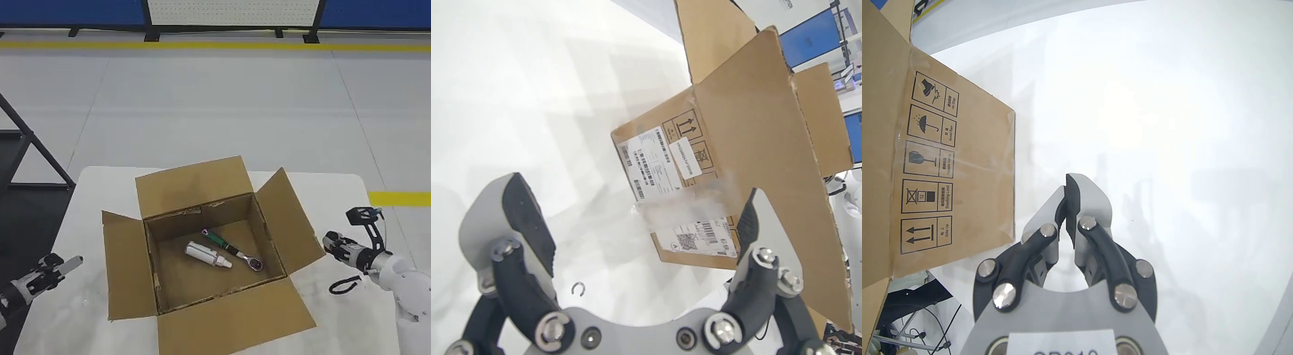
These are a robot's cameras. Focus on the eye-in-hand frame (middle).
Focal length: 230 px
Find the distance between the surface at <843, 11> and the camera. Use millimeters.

4066 millimeters

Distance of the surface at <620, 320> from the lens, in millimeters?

313 millimeters

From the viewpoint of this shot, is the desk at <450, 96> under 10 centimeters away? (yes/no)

no

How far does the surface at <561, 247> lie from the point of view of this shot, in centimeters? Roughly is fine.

27 centimeters

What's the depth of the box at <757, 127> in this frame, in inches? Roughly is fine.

7 inches

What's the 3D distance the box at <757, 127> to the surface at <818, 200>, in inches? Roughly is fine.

3 inches

